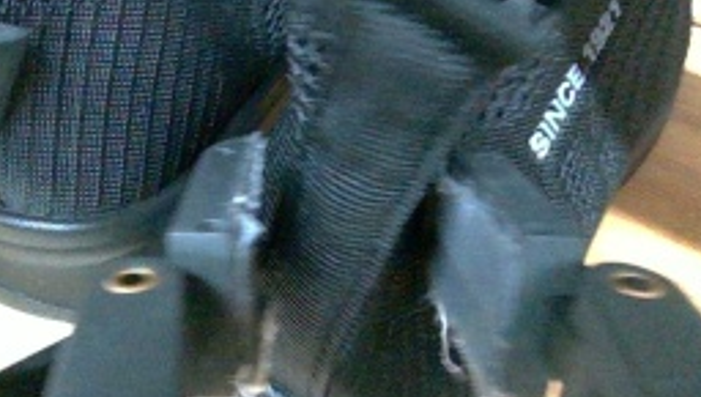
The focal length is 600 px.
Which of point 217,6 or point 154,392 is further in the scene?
point 217,6

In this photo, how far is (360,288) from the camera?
90mm

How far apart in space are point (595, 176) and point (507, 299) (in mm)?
85

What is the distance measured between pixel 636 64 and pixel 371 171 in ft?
0.32

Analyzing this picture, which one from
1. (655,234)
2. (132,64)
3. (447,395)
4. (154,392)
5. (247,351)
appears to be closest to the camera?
(154,392)

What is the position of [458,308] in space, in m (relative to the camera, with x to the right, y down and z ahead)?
(0.015, 0.016, 0.089)

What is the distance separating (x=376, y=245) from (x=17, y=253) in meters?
0.09

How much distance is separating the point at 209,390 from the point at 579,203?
0.10 meters

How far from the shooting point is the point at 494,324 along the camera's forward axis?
80 millimetres

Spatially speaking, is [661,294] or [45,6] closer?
[661,294]

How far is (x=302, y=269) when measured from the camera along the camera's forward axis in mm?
92

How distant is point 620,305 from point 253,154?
56 mm

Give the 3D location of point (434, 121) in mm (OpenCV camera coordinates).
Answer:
(13, -12, 93)

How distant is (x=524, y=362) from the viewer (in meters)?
0.08

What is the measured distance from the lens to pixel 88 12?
0.391ft

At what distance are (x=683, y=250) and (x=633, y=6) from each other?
0.10 metres

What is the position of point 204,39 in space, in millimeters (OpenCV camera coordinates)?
(-35, -38, 138)

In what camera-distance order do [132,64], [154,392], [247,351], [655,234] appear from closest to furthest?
[154,392], [247,351], [132,64], [655,234]

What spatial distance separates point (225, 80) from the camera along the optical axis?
0.479 ft

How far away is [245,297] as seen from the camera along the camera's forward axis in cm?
7.7

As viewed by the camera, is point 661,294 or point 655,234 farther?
point 655,234

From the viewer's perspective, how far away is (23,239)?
0.432 ft

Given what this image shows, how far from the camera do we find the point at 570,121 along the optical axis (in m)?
0.14
